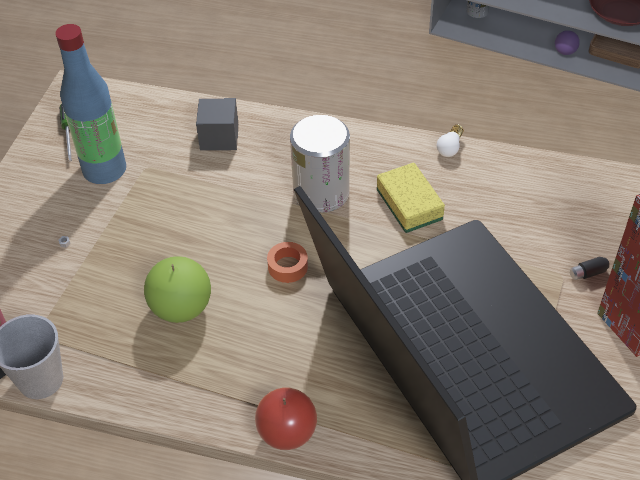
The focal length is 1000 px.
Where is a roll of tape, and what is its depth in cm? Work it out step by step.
Position in the image: (289, 271)
Edges: (267, 262), (307, 262)
Apparent size = 307 - 267 = 40 px
Real size: about 4.9 cm
Depth = focal length * real size / apparent size = 1000 * 4.9 / 40 = 122.5 cm
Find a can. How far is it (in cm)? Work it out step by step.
Position in the image: (321, 161)
Edges: (292, 164), (349, 164)
Apparent size = 349 - 292 = 57 px
Real size: about 7.1 cm
Depth = focal length * real size / apparent size = 1000 * 7.1 / 57 = 124.6 cm
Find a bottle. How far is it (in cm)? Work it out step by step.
Position in the image: (89, 111)
Edges: (64, 109), (110, 98)
Apparent size = sqrt((110 - 64)^2 + (109 - 98)^2) = 47 px
Real size: about 5.8 cm
Depth = focal length * real size / apparent size = 1000 * 5.8 / 47 = 123.4 cm
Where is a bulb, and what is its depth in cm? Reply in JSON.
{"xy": [450, 141], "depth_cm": 133.6}
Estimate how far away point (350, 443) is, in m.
1.084
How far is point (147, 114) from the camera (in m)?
1.424
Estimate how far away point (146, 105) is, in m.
1.436
